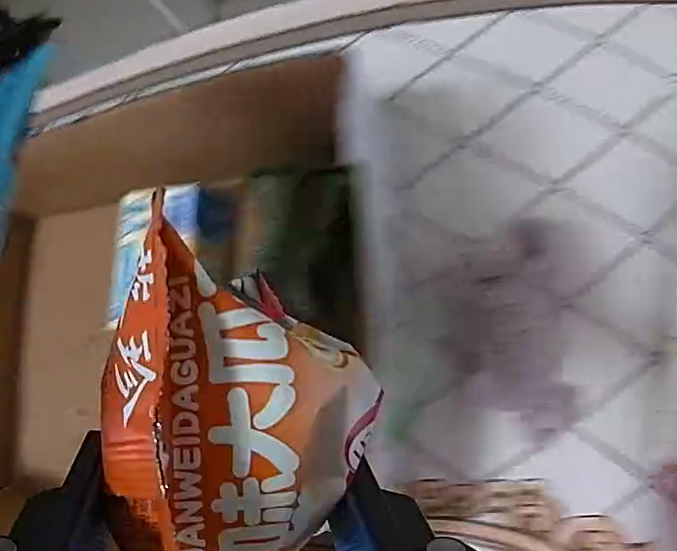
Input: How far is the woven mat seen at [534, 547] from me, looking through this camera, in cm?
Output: 27.8 cm
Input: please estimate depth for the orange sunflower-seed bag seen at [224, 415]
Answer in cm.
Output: 9.2 cm
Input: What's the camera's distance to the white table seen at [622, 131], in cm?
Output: 31.5 cm
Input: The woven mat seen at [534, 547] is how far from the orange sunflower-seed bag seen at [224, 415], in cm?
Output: 26.7 cm
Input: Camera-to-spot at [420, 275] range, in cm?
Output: 33.8 cm
